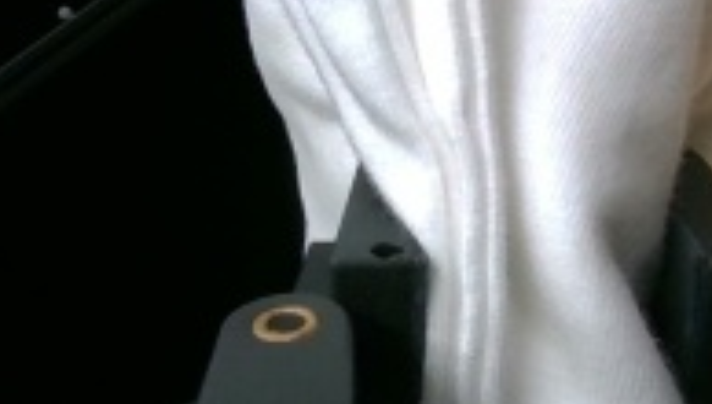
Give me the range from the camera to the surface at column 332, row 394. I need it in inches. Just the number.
2.5

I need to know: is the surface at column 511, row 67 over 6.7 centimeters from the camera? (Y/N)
Y

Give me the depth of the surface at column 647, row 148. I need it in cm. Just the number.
8.1

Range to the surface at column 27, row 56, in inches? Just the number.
38.2

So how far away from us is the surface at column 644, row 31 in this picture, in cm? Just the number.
7.9

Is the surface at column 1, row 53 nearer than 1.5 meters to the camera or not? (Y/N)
Y

